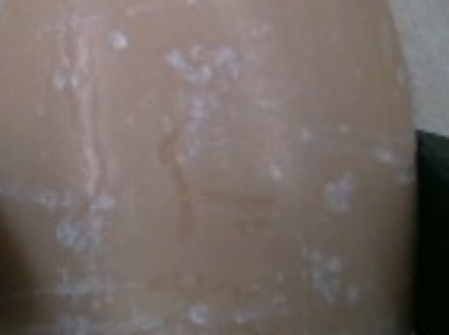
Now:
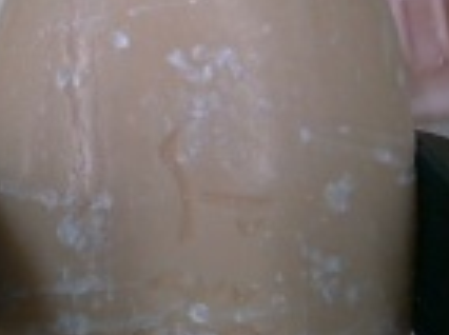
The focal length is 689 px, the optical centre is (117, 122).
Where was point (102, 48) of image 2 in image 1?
moved
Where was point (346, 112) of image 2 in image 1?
moved
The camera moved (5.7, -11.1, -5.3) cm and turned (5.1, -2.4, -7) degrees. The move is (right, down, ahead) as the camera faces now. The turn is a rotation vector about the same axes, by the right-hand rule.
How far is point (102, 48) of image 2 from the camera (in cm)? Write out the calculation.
Same point in image 1: it moved, so can't triangulate
Estimated depth: about 7.1 cm
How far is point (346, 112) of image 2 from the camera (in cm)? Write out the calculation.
Same point in image 1: it moved, so can't triangulate
Estimated depth: about 7.3 cm
